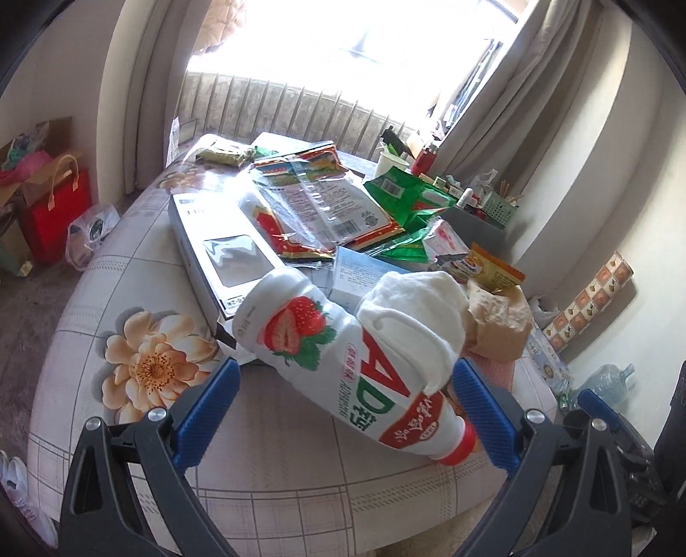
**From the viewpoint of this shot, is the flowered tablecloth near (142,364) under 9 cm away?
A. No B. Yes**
A. No

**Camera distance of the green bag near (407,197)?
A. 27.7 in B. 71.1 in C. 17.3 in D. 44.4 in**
C. 17.3 in

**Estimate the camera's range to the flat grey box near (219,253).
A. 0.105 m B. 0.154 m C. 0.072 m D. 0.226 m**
D. 0.226 m

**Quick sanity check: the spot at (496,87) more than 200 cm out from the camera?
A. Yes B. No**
B. No

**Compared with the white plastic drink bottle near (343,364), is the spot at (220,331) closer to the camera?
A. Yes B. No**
B. No

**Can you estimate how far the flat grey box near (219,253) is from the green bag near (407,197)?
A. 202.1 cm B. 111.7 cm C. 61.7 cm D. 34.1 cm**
D. 34.1 cm

